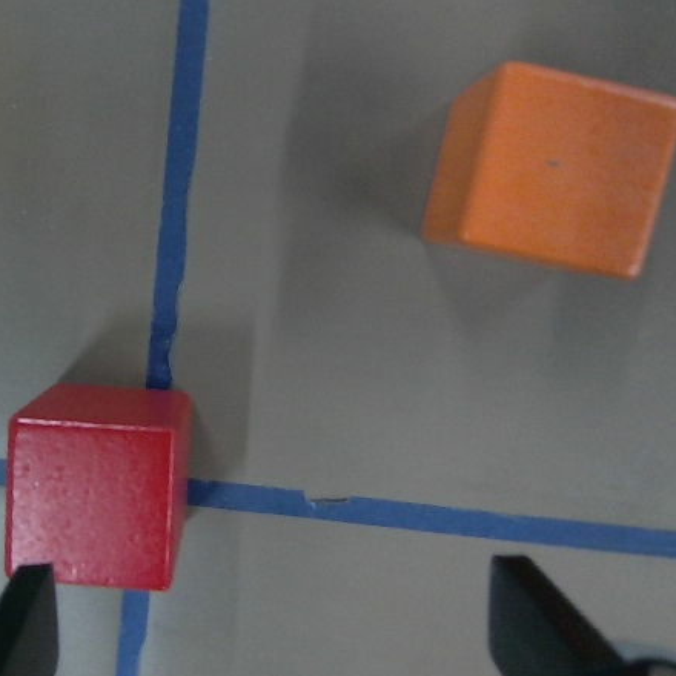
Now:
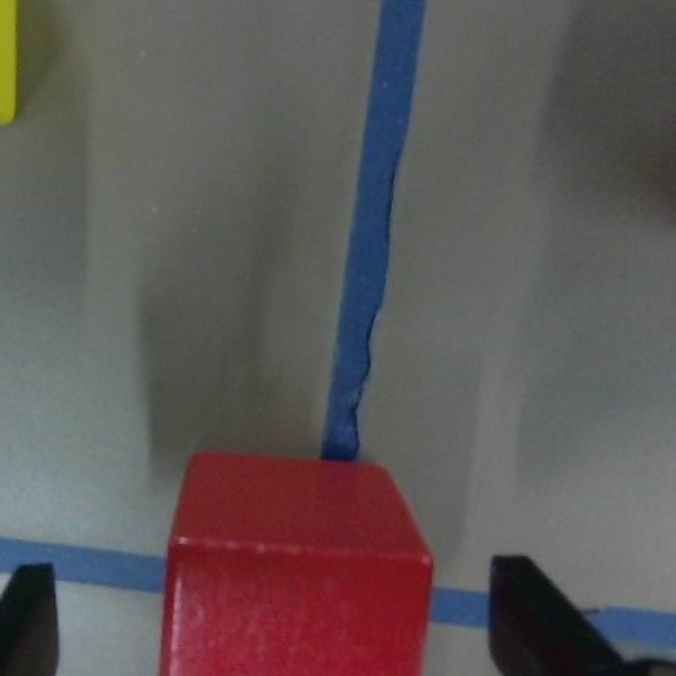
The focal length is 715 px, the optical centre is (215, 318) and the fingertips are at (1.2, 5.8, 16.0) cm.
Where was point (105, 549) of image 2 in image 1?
out of view
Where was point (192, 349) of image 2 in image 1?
[54, 312]
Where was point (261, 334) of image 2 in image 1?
[102, 301]
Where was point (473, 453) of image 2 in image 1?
[251, 385]
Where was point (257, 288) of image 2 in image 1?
[97, 268]
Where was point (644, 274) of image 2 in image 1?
[358, 259]
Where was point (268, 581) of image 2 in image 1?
[74, 445]
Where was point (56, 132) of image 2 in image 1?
out of view
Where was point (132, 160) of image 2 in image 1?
[8, 180]
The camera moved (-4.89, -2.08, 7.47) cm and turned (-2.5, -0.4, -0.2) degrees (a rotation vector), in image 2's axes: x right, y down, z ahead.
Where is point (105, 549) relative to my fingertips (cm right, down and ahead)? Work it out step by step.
Match in image 1: out of view, so can't triangulate
Estimated depth: about 18.3 cm
Right of the camera = (x - centre x) * depth / focal length = (105 - 215) * 18.3 / 715 = -2.8 cm
Down from the camera = (y - centre y) * depth / focal length = (549 - 318) * 18.3 / 715 = 5.9 cm
From the fingertips = (right, down, depth) - fingertips = (-2.8, 5.9, 18.3) - (1.2, 5.8, 16.0) = (-4.0, 0.1, 2.3) cm
Would closing now pinch that exact spot? no
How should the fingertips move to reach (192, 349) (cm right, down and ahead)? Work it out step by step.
Match in image 1: (54, 312)
Lens distortion: small
Corrected for the turn = (54, 312) rotated by (2.5, 0.4, 0.2) degrees = (59, 280)
Shift in x = 59 - 192 = -133 px
Pixels from centre = 59 - 215 = -156 px
Depth = (focal length * move right - pixels from centre * move ahead) / shift = (715 * (-4.89) - (-156) * 7.47) / (-133) = (-3496.35 - (-1165.32)) / (-133) = -2331.03 / (-133) = 17.5 cm
Right of the camera = (x - centre x) * depth / focal length = (192 - 215) * 17.5 / 715 = -0.6 cm
Down from the camera = (y - centre y) * depth / focal length = (349 - 318) * 17.5 / 715 = 0.8 cm
From the fingertips = (right, down, depth) - fingertips = (-0.6, 0.8, 17.5) - (1.2, 5.8, 16.0) = (-1.8, -5.0, 1.5) cm
Would closing now pinch that exact spot? no
